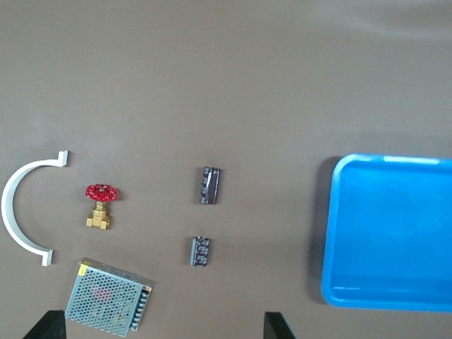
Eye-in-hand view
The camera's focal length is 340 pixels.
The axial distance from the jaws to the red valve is 39.4 cm.
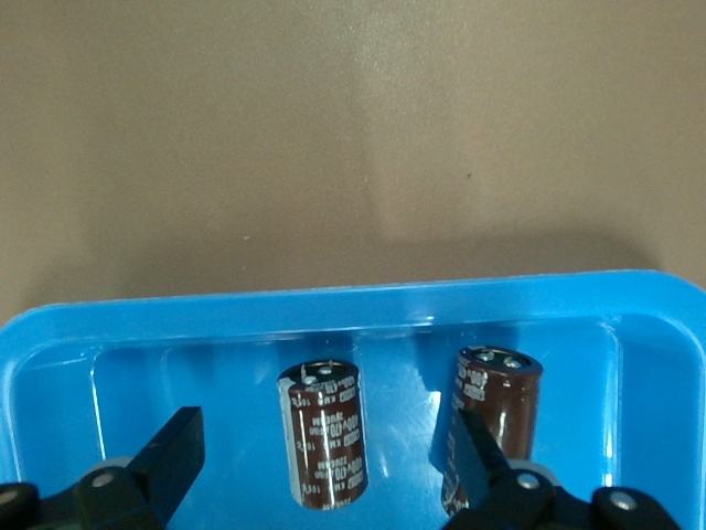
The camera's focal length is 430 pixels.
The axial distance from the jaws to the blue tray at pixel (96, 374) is 1.3 cm.
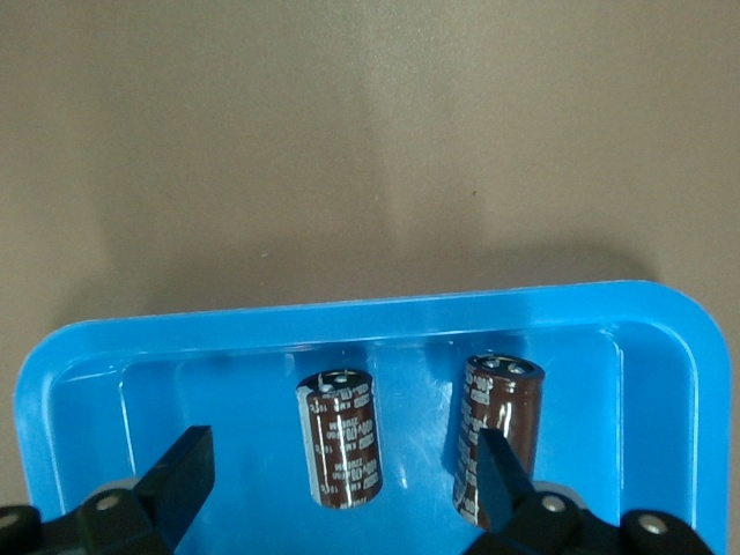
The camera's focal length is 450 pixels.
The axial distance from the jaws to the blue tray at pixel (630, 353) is 2.0 cm.
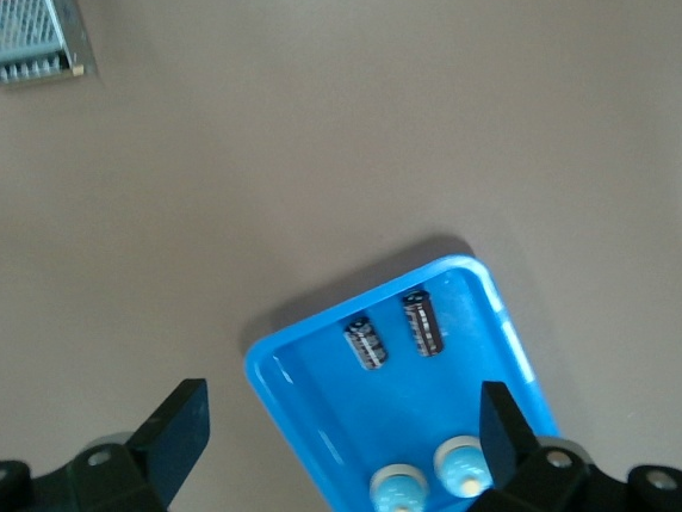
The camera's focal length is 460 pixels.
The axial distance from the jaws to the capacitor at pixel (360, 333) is 28.7 cm.
